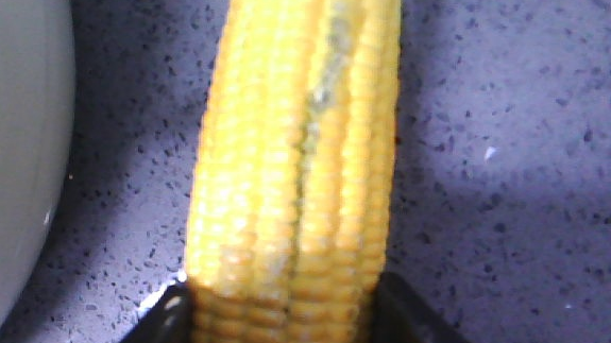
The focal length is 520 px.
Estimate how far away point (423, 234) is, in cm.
13.1
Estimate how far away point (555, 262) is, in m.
0.12
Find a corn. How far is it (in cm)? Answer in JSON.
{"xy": [288, 220], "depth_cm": 9.3}
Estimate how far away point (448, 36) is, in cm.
12.9
